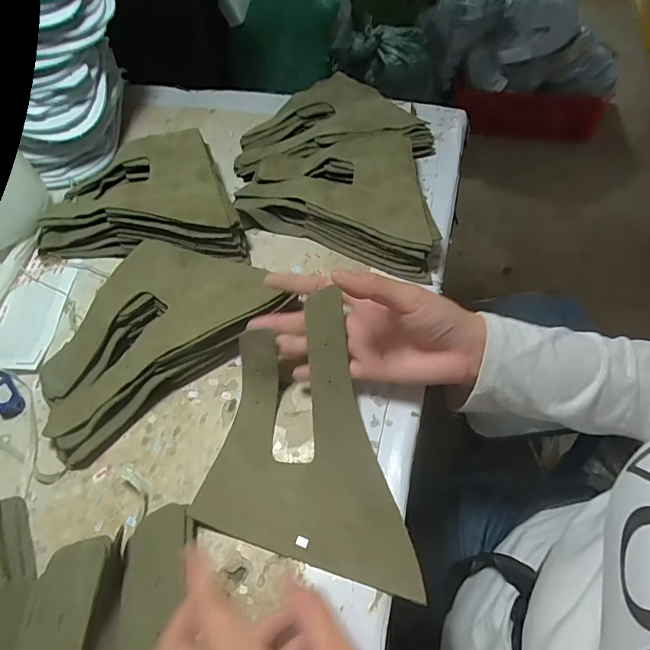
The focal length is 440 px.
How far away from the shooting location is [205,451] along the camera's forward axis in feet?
1.09

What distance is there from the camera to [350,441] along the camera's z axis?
12.68 inches

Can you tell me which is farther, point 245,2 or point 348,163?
point 245,2

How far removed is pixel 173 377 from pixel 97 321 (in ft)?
0.27

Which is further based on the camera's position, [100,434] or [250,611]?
[100,434]

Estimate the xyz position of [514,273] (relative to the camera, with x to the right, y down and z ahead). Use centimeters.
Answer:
(61.4, -16.7, 144.0)

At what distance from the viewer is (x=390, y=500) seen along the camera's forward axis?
0.989 ft

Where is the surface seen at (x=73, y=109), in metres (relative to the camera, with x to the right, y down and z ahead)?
(-0.269, -0.230, 0.474)

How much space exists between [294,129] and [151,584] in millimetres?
476

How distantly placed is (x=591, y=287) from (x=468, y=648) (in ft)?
4.61

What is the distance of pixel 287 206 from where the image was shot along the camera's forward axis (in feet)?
1.44

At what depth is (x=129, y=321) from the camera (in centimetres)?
37.6

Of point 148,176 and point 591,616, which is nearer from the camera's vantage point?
point 591,616

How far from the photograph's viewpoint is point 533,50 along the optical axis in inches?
60.67

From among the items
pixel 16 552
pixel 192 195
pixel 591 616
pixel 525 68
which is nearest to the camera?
pixel 591 616

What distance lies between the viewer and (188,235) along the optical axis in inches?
16.25

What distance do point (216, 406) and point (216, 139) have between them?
1.226ft

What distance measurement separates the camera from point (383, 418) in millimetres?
335

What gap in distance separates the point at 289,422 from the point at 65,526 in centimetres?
16.9

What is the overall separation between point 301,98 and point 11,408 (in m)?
0.46

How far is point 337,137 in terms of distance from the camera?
0.49 metres

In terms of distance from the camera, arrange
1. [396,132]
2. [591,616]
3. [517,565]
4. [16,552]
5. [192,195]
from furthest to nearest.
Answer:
1. [396,132]
2. [192,195]
3. [517,565]
4. [16,552]
5. [591,616]

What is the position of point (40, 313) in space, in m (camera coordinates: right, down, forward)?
(-0.263, -0.010, 0.410)
